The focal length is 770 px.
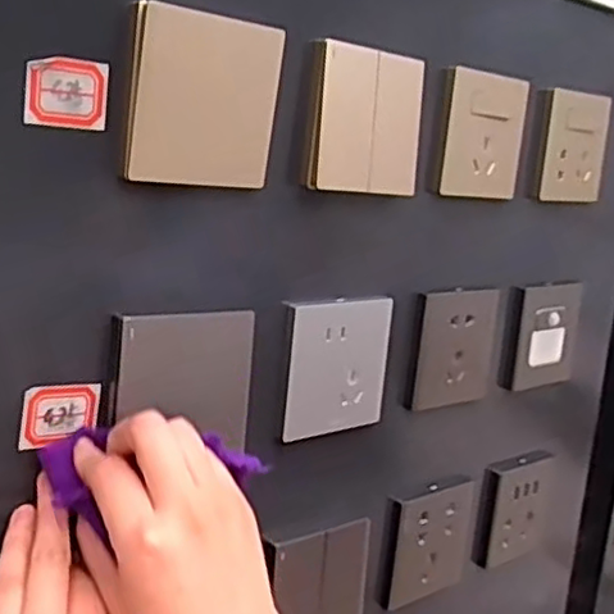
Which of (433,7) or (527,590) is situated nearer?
(433,7)

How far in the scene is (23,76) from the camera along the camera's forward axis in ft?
1.085

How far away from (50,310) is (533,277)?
412mm

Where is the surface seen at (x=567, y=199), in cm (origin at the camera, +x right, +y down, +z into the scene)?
(20.5, -8.6, 62.7)

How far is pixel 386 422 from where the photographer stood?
0.551 metres

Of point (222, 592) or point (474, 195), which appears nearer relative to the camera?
point (222, 592)

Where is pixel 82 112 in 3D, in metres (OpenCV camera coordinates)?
(-0.105, -0.092, 0.352)

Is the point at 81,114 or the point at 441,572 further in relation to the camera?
the point at 441,572

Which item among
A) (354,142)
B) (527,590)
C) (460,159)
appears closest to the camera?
(354,142)

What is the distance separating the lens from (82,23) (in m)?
0.342

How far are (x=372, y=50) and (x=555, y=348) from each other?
1.082 feet

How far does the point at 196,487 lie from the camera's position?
1.144ft

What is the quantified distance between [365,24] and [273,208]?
0.125m

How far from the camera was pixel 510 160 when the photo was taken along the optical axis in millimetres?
571

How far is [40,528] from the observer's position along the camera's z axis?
0.362 meters

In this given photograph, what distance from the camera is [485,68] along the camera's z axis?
533 millimetres

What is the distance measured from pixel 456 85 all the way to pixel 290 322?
0.196 m

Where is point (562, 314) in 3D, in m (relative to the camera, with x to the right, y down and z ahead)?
(0.212, 0.005, 0.669)

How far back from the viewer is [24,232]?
0.352 meters

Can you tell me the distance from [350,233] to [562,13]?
25.4 centimetres

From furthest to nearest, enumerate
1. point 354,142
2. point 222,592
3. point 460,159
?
point 460,159 > point 354,142 > point 222,592

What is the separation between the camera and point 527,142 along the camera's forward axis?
0.594 meters

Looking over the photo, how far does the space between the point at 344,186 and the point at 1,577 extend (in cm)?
27.5
